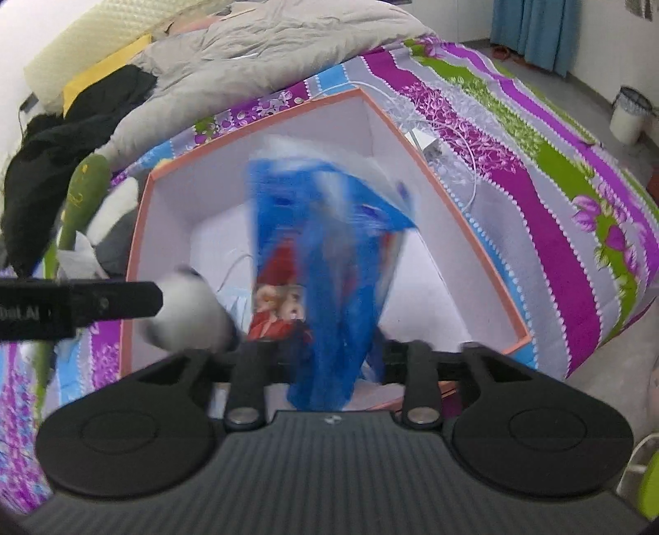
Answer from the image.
<question>depth of the surface at (x=139, y=287)
Use meters.</question>
<answer>0.124m</answer>
<question>depth of the surface at (x=213, y=119)
Use meters.</question>
<answer>0.559m</answer>
<question>depth of the surface at (x=563, y=122)
Use meters.</question>
<answer>0.413m</answer>
<question>depth of the surface at (x=505, y=375)
Use meters.</question>
<answer>0.071m</answer>
<question>depth of the surface at (x=340, y=398)
Use meters.</question>
<answer>0.120m</answer>
<question>depth of the surface at (x=219, y=5)
Use meters.</question>
<answer>1.191m</answer>
